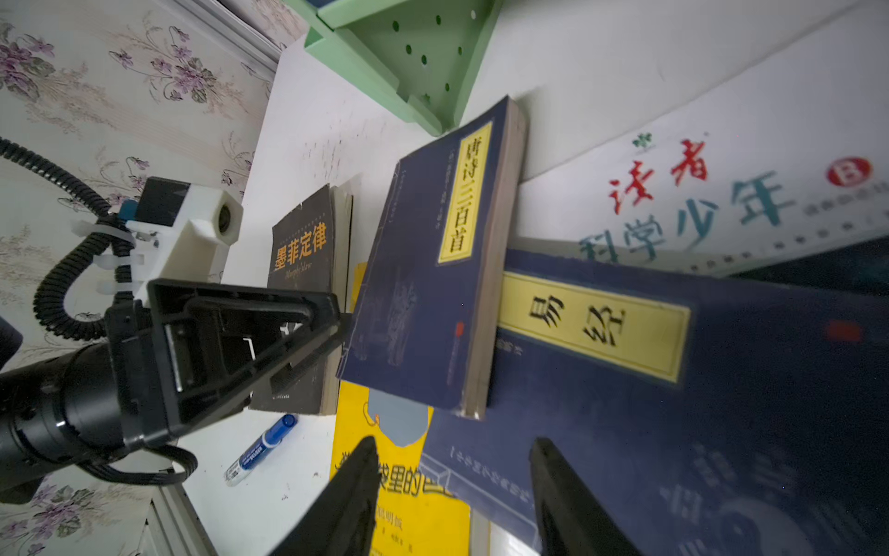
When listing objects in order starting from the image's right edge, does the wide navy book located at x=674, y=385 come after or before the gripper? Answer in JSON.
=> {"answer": "before"}
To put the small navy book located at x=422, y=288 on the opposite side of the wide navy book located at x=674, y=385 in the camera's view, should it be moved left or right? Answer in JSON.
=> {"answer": "right"}
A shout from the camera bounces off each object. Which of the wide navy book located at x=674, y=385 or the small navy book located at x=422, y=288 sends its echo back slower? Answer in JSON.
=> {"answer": "the small navy book"}
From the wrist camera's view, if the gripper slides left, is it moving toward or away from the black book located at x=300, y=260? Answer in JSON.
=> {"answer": "toward"}
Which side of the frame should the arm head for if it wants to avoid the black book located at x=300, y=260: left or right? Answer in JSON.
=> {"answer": "right"}
